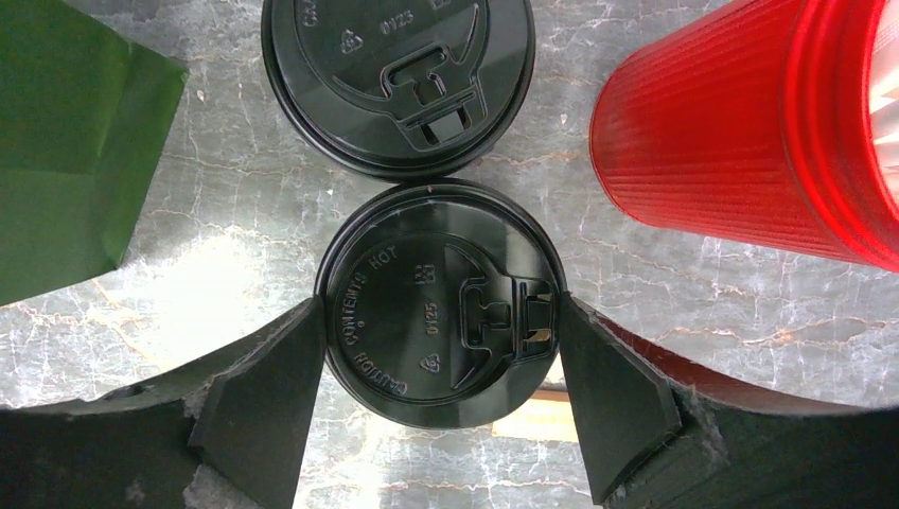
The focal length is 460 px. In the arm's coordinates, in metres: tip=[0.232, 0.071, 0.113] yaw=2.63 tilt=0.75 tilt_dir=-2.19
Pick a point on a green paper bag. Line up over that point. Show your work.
Green paper bag: at (91, 89)
Going straight down, the gripper lands at: (442, 307)
Gap right in the picture ≈ -0.125 m
Gap up in the picture ≈ 0.074 m
Picture right, in the arm's axes = (cos(yaw), sin(yaw)) = (cos(2.63), sin(2.63)) = (-0.872, 0.490)
Picture up, in the arm's axes = (-sin(yaw), cos(yaw)) = (-0.490, -0.872)
Move = gap right · picture right + gap up · picture up = -0.125 · (-0.872, 0.490) + 0.074 · (-0.490, -0.872) = (0.073, -0.126) m
Target = tip + move = (0.232, 0.071) + (0.073, -0.126) = (0.305, -0.055) m
Length of the move = √(0.073² + (-0.126)²) = 0.146 m
Lined up already (within 0.02 m)? 0.146 ≥ 0.02, so no
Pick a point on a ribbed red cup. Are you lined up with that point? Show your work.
Ribbed red cup: at (732, 147)
Going straight down, the gripper lands at: (442, 307)
Gap right in the picture ≈ 0.094 m
Gap up in the picture ≈ 0.052 m
Picture right, in the arm's axes = (cos(yaw), sin(yaw)) = (cos(2.63), sin(2.63)) = (-0.872, 0.490)
Picture up, in the arm's axes = (-sin(yaw), cos(yaw)) = (-0.490, -0.872)
Move = gap right · picture right + gap up · picture up = 0.094 · (-0.872, 0.490) + 0.052 · (-0.490, -0.872) = (-0.107, 0.001) m
Target = tip + move = (0.232, 0.071) + (-0.107, 0.001) = (0.125, 0.072) m
Length of the move = √((-0.107)² + 0.001²) = 0.107 m
Lined up (within 0.02 m)? 0.107 ≥ 0.02, so no
